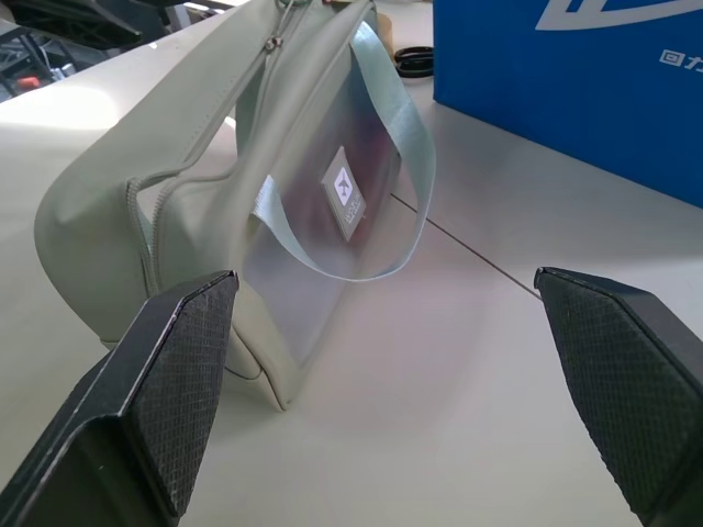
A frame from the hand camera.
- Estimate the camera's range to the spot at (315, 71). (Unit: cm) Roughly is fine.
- 21 cm from the camera.
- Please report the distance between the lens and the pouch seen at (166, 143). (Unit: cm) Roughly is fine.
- Close to 16 cm.
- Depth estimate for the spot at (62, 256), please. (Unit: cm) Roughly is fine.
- It's about 17 cm away.
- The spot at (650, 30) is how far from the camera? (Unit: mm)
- About 257 mm from the camera.
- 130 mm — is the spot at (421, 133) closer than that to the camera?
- No.
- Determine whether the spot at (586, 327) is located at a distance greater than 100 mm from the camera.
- No.
